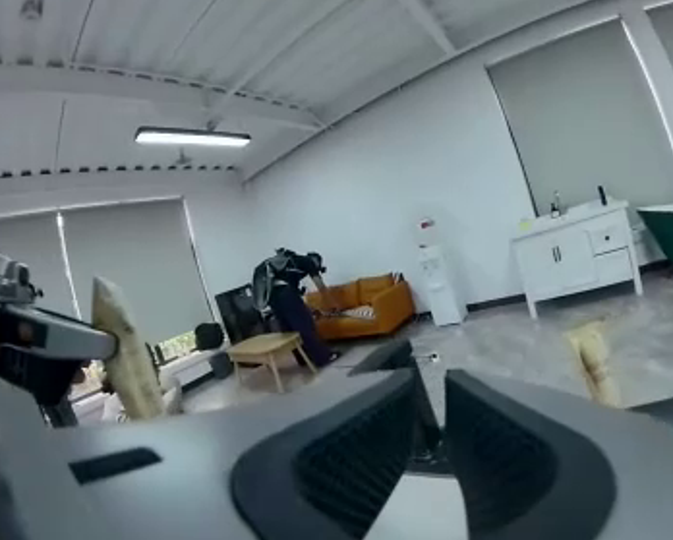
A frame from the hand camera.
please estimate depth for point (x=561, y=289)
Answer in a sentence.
As far as I can tell, point (x=561, y=289) is 1.94 metres from the camera.
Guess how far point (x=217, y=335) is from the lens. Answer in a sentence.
Point (x=217, y=335) is at a depth of 4.22 metres.
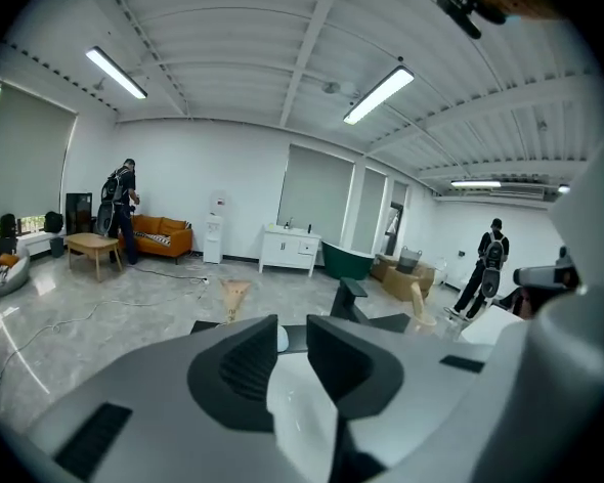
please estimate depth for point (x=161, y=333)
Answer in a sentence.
As far as I can tell, point (x=161, y=333) is 0.89 metres from the camera.
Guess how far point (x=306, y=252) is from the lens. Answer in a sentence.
Point (x=306, y=252) is at a depth of 2.76 metres.
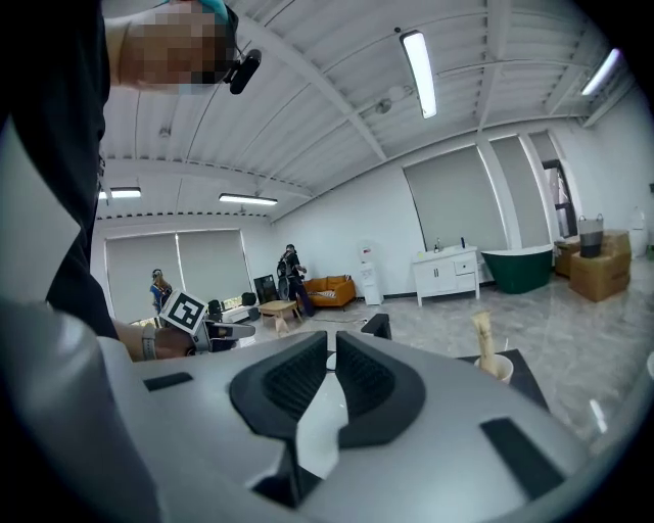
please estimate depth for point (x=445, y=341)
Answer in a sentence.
As far as I can tell, point (x=445, y=341) is 1.27 metres from the camera.
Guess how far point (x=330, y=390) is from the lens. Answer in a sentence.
Point (x=330, y=390) is at a depth of 0.37 metres.
